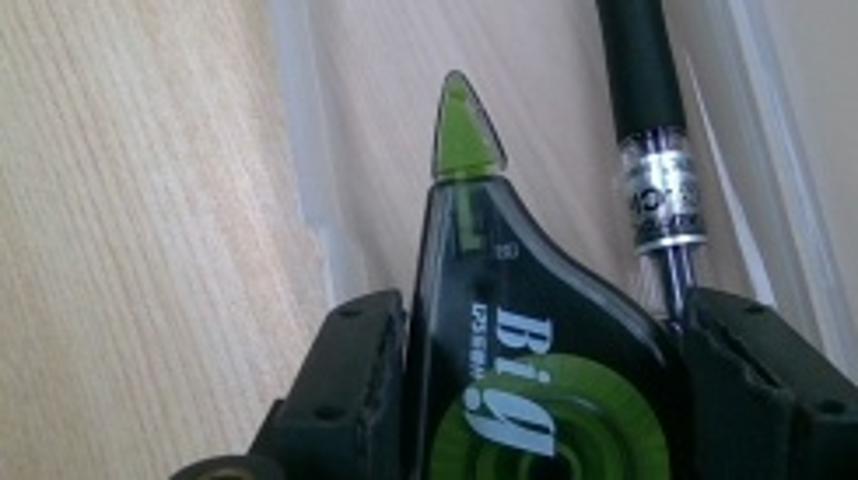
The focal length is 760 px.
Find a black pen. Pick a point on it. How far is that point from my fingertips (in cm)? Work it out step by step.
Where the fingertips would meet: pixel (538, 352), depth ≈ 11.2 cm
Black pen: pixel (663, 190), depth ≈ 12.9 cm
Ahead = object depth - fingertip depth = 12.9 - 11.2 = 1.7 cm
Right of the fingertips ≈ 2.3 cm
Down from the fingertips ≈ -2.6 cm
Straight-line distance = √(ahead² + right² + down²) = √(1.7² + 2.3² + (-2.6)²) = 3.9 cm
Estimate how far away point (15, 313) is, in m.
0.14
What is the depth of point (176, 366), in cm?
13.5
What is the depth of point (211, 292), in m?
0.14
